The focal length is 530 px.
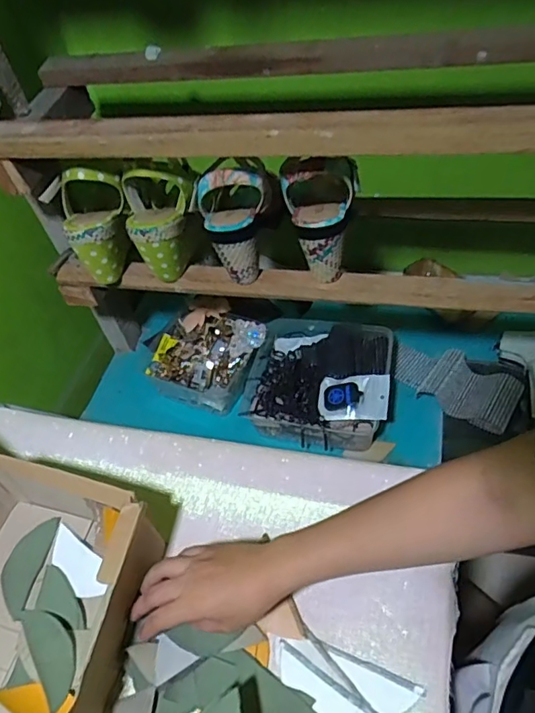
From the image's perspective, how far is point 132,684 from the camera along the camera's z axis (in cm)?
49.1

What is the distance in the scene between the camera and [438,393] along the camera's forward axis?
75.5 centimetres

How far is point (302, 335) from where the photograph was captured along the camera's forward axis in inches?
33.27

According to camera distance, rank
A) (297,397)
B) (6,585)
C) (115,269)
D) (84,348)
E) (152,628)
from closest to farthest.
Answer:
1. (152,628)
2. (6,585)
3. (115,269)
4. (297,397)
5. (84,348)

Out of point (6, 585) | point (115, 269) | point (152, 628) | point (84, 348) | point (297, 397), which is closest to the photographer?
point (152, 628)

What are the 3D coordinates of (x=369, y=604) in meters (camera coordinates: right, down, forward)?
(0.098, 0.240, 0.510)

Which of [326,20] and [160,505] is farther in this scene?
[326,20]

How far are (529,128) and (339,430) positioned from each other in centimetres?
42.0

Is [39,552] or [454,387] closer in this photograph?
[39,552]

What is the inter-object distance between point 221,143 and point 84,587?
466 millimetres

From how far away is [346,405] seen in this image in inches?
28.22

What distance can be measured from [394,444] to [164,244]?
16.05 inches

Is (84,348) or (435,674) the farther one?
(84,348)

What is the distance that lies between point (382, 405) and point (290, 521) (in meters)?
0.216

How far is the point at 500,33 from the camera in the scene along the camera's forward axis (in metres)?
0.503

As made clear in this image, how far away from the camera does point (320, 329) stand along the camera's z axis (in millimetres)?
829

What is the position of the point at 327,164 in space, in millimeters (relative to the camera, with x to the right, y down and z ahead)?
(60, -191, 522)

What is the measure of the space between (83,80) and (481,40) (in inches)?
18.63

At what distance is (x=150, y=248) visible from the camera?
0.613 meters

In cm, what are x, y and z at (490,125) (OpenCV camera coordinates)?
(18.3, -19.0, 43.3)

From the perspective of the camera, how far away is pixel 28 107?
25.16 inches

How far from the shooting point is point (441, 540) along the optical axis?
384mm

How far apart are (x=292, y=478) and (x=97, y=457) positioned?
0.779 ft
